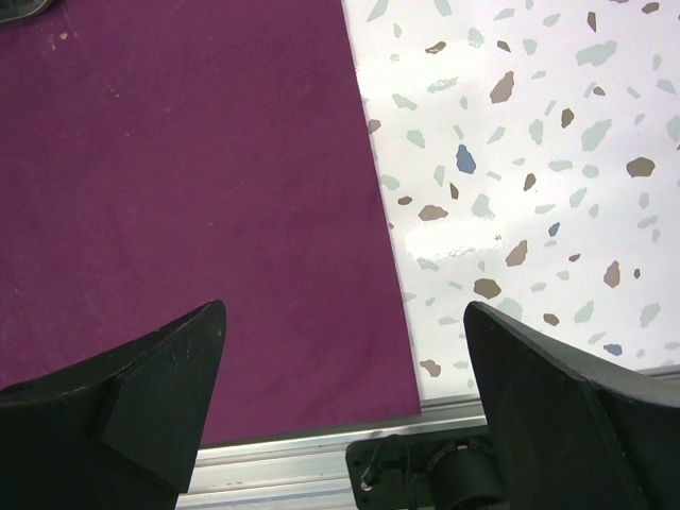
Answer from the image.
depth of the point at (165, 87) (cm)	29.3
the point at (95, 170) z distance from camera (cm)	31.2
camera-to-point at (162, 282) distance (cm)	33.3
